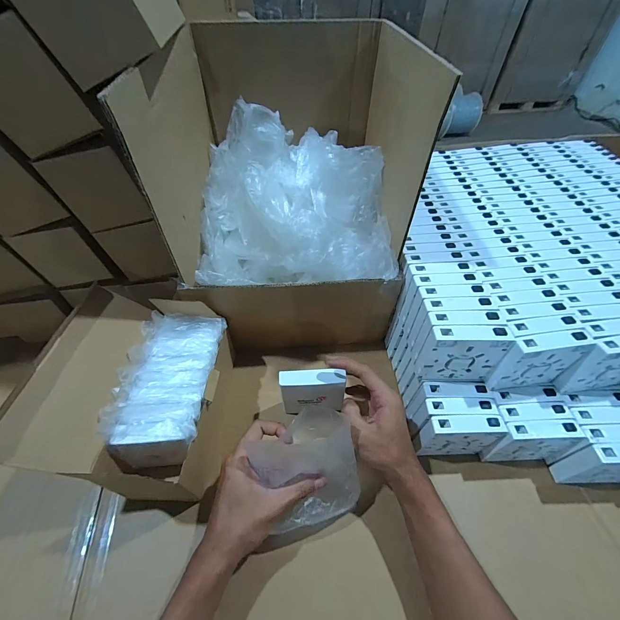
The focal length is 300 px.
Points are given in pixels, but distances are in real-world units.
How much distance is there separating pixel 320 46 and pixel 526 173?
17.02 inches

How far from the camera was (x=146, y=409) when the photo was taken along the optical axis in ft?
1.139

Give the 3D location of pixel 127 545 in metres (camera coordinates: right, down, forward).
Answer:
(-0.206, 0.266, 0.345)

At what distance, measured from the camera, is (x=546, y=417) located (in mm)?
364

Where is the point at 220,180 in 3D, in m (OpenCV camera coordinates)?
(-0.139, -0.202, 0.473)

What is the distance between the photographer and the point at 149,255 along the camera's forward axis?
18.92 inches

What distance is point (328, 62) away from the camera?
0.474 m

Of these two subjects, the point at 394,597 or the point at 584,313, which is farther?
the point at 584,313

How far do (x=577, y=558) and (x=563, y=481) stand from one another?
0.078m

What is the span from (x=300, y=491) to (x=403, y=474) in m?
0.110

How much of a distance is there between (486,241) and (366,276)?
0.625 feet

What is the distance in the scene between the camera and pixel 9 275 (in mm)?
502

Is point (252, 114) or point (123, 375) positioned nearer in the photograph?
point (123, 375)

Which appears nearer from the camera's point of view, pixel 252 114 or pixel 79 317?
pixel 79 317

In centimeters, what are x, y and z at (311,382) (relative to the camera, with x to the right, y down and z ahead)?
(0.2, 9.2, 38.7)

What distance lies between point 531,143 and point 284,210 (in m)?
0.591

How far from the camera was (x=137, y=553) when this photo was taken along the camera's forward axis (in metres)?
0.343

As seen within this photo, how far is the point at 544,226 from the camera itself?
0.473m

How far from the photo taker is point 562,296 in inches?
14.75

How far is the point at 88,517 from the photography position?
35.8 cm

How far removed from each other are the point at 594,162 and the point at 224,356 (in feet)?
2.607
